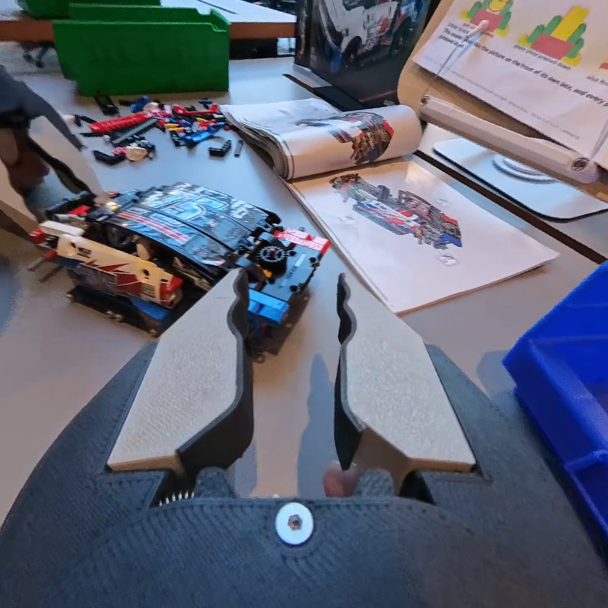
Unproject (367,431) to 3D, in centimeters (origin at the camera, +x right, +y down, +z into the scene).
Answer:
(1.4, 2.8, 6.9)

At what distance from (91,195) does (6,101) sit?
9.5cm

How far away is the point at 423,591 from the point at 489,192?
0.47 meters

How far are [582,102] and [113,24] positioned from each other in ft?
2.14

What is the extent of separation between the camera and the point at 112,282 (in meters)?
0.22

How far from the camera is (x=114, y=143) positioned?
1.404ft

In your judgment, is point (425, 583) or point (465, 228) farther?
point (465, 228)

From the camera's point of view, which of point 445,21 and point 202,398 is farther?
point 445,21

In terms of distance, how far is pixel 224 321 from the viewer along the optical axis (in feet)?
0.33

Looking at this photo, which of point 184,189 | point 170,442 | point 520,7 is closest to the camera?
point 170,442

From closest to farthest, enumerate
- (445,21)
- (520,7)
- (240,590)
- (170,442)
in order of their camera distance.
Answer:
(240,590), (170,442), (520,7), (445,21)

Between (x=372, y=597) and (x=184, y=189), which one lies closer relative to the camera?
(x=372, y=597)

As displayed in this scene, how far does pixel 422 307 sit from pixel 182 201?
0.20m

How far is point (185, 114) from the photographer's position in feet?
1.67

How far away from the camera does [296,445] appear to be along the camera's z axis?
184 millimetres

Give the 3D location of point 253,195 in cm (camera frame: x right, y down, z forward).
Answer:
(-6.0, -12.8, 37.1)

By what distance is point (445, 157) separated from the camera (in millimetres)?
478

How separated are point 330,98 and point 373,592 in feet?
2.44

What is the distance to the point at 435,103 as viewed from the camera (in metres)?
0.39

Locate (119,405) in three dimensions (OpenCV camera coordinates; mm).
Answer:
(-43, 24, 72)

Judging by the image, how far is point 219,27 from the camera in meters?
0.63

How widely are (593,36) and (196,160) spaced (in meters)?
0.43

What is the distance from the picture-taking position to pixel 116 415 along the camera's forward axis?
2.73 inches
